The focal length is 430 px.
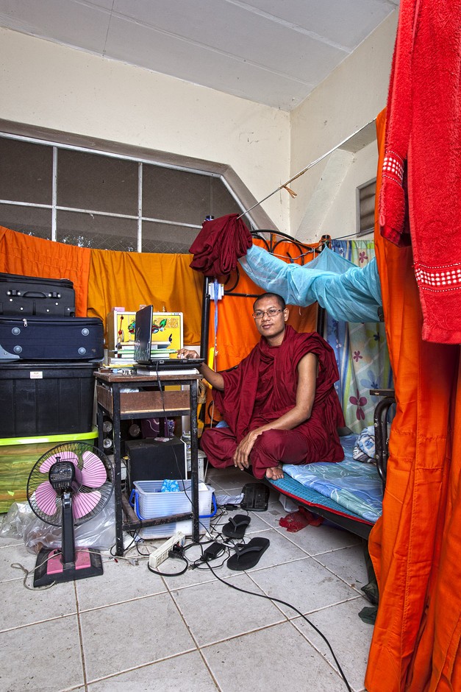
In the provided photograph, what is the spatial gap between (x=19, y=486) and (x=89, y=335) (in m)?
0.95

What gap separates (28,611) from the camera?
61.8 inches

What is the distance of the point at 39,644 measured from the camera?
1.39 metres

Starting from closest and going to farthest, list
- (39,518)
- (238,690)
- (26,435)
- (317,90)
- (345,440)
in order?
(238,690)
(39,518)
(26,435)
(345,440)
(317,90)

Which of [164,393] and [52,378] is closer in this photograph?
[164,393]

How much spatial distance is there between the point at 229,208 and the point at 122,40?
61.3 inches

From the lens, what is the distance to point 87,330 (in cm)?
266

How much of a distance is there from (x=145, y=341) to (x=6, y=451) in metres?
1.02

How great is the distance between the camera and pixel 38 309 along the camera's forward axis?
8.81 ft

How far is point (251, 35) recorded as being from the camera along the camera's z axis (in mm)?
3305

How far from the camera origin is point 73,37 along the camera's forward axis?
10.8 feet

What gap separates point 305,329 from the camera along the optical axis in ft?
11.7

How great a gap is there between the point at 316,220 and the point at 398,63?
2980mm

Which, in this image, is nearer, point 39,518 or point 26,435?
point 39,518

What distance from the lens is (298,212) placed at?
13.2 feet

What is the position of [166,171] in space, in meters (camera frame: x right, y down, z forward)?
(-0.58, -1.57, 3.87)

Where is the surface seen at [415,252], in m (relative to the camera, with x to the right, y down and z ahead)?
(0.43, -0.22, 0.99)

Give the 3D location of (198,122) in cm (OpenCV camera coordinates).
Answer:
(-29, -199, 382)

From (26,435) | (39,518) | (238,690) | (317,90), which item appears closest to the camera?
(238,690)

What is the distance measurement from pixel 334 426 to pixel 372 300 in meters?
0.83

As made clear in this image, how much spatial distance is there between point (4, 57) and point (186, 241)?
6.18ft

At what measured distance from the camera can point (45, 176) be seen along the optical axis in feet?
11.2

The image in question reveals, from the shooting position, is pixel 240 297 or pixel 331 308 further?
pixel 240 297
